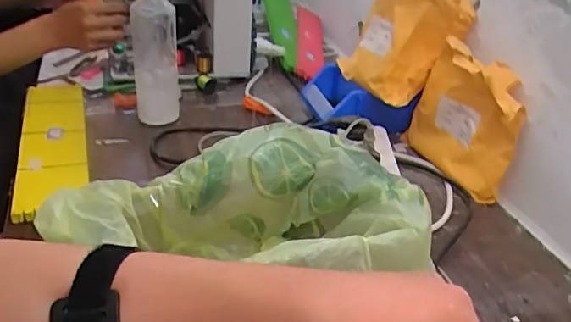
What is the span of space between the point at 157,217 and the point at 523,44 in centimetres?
48.7

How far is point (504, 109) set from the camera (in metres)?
0.618

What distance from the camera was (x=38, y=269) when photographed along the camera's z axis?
288 mm

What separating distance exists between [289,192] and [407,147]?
1.253 feet

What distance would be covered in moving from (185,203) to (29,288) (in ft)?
0.737

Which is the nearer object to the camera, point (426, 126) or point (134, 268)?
point (134, 268)

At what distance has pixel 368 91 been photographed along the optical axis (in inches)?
32.69

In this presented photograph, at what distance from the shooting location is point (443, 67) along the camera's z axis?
76.8cm

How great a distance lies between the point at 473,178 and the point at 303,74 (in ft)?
1.662

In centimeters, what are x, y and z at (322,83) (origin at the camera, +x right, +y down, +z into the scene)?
(6.6, -13.8, 92.6)

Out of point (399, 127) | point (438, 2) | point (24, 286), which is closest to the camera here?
point (24, 286)

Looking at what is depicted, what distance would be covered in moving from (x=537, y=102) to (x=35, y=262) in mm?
582

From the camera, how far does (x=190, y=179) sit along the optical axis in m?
0.506

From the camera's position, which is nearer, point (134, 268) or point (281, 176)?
point (134, 268)

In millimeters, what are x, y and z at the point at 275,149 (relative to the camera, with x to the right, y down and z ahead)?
(-10, -11, 519)

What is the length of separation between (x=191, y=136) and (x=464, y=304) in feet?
2.122

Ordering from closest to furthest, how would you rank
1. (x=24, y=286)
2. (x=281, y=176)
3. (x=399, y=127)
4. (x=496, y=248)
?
1. (x=24, y=286)
2. (x=281, y=176)
3. (x=496, y=248)
4. (x=399, y=127)

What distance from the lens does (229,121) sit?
992 mm

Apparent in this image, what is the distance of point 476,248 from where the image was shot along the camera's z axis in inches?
23.66

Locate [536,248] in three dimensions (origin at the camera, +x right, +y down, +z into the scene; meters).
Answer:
(0.302, 0.106, 0.625)

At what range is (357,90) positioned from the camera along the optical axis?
2.742 ft

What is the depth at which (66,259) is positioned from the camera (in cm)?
29.4

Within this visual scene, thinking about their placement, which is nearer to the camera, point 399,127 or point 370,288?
point 370,288
